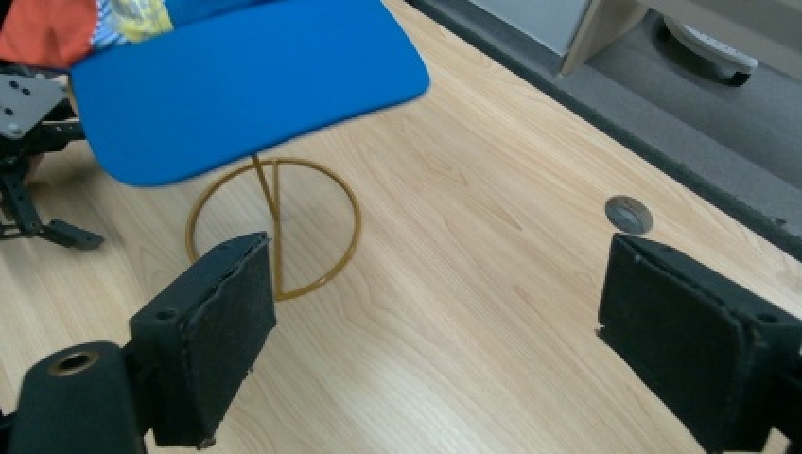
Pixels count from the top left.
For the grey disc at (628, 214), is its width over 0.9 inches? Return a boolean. True
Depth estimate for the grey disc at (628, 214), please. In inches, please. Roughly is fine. 17 inches.
